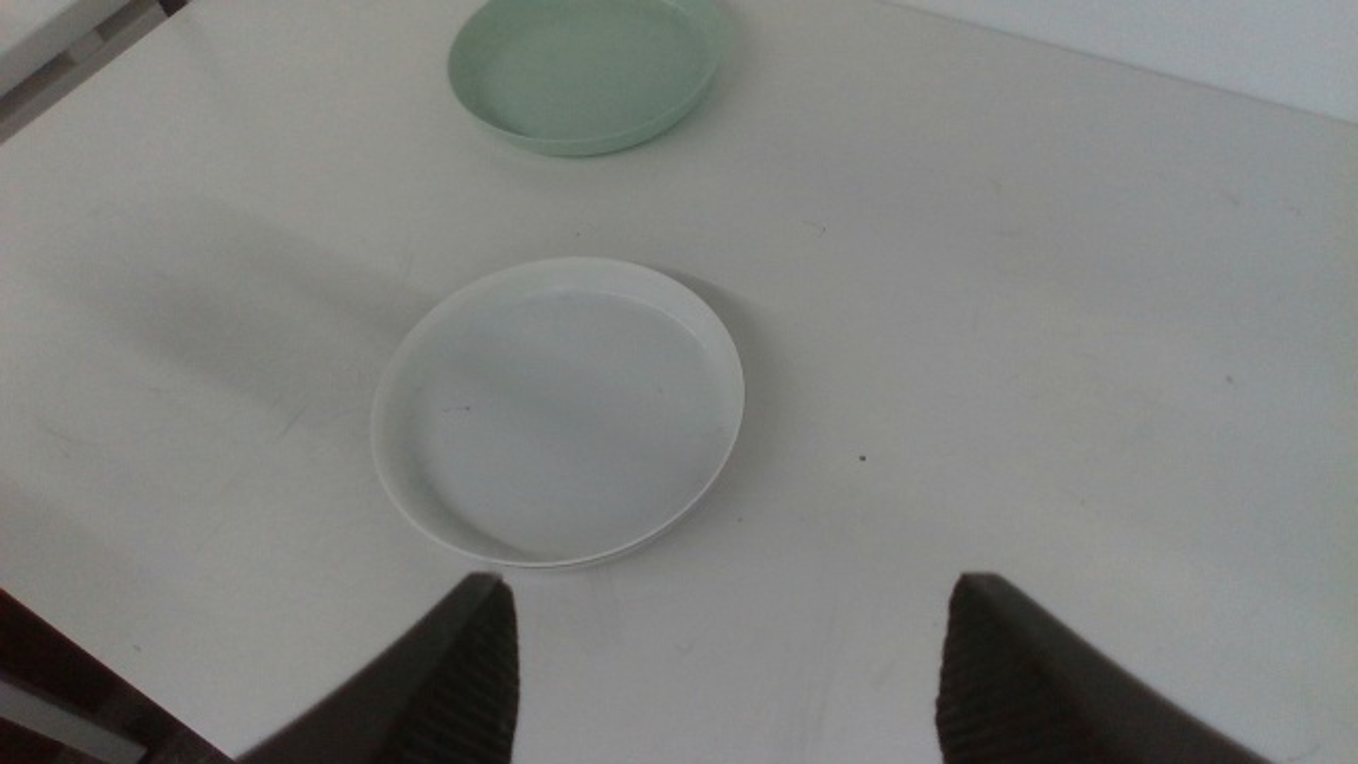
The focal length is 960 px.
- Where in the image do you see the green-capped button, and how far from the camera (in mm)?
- I can't tell, because I don't see any green-capped button.
